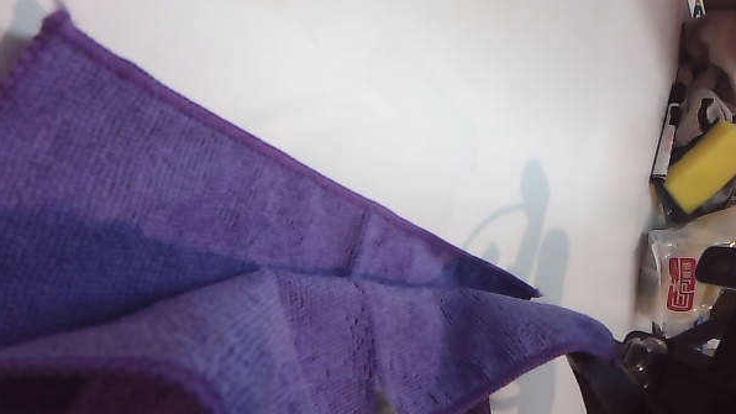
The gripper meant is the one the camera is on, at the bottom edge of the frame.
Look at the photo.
Test item: indicate whether the cloth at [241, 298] is located left or right of the gripper.

Horizontally, the cloth is offset from the gripper to the left.

Determine the axial distance between the fingertips and the cloth.

Depth-wise, along the approach, the cloth lies in front of the fingers by 6.4cm.

